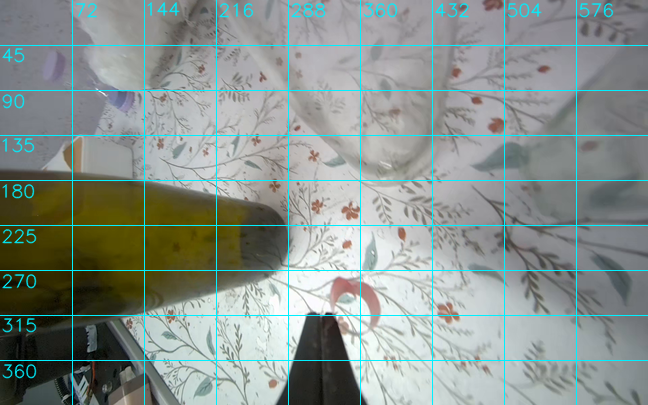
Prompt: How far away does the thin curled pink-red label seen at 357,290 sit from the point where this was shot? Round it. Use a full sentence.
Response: Along the camera's viewing axis, the thin curled pink-red label seen at 357,290 is 20 centimeters out.

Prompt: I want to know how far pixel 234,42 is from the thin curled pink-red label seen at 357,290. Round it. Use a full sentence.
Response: The straight-line distance between pixel 234,42 and the thin curled pink-red label seen at 357,290 is 34 centimeters.

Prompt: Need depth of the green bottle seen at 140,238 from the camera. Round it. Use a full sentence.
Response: Seen from the camera, the green bottle seen at 140,238 lies at a depth of 13 centimeters.

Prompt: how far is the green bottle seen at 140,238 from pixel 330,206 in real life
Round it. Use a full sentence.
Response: The 3D distance between pixel 330,206 and the green bottle seen at 140,238 comes to 15 centimeters.

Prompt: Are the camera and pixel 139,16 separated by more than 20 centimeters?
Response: yes

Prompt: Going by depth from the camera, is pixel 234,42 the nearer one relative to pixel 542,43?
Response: no

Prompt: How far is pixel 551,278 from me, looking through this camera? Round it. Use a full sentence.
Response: In this image, the depth of pixel 551,278 is roughly 15 centimeters.

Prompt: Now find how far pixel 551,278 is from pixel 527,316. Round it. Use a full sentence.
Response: Pixel 527,316 and pixel 551,278 are 3 centimeters apart.

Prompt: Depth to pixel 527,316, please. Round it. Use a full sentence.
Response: The distance between the lens and pixel 527,316 is 15 centimeters.

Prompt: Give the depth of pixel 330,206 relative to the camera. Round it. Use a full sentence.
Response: Relative to the camera, pixel 330,206 sits at a depth of 22 centimeters.

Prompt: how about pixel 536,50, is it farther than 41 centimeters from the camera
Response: no

